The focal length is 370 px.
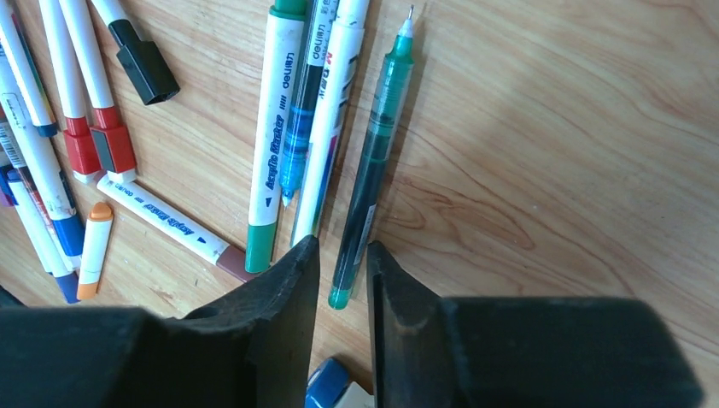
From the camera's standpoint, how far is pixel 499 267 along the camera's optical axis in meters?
0.131

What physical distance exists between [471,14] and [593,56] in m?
0.033

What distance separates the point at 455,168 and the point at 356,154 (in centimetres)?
3.6

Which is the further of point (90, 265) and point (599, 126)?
point (90, 265)

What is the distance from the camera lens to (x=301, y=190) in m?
0.147

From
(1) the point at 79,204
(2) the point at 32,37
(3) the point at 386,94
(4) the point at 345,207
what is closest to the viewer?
(3) the point at 386,94

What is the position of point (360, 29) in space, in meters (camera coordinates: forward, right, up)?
(0.108, 0.000, 0.052)

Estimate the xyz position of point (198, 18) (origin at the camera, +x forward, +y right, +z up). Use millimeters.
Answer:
(139, -62, 72)

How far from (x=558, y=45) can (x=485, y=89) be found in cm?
2.1

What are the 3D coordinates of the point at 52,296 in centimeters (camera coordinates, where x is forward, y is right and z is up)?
(35.5, -30.2, -9.1)

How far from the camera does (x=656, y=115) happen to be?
0.093 m

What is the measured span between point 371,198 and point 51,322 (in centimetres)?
10.6

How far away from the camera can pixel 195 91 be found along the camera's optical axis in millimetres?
157

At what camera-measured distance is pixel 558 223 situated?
0.115m

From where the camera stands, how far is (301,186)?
0.478ft

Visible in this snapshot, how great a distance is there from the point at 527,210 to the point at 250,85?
0.111 meters

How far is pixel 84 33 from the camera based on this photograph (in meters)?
0.162

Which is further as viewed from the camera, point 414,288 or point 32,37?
point 32,37

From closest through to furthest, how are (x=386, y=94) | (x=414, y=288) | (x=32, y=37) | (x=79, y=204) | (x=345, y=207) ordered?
(x=414, y=288), (x=386, y=94), (x=345, y=207), (x=32, y=37), (x=79, y=204)

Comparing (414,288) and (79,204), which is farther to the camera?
(79,204)

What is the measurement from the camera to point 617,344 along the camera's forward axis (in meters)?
0.032

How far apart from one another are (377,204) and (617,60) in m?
0.084

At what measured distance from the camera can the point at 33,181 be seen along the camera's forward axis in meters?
0.251
